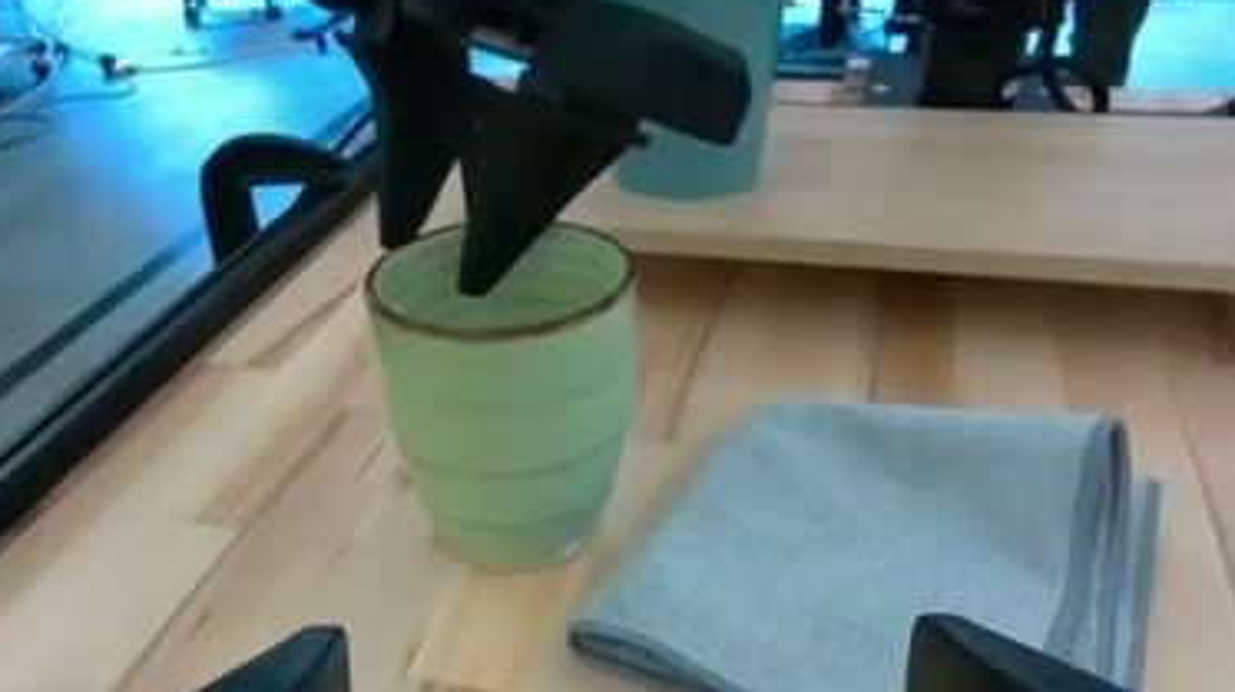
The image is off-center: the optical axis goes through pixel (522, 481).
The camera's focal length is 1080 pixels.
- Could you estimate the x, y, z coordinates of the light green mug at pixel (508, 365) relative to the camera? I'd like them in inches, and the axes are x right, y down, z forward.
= -0.2, -1.4, 12.7
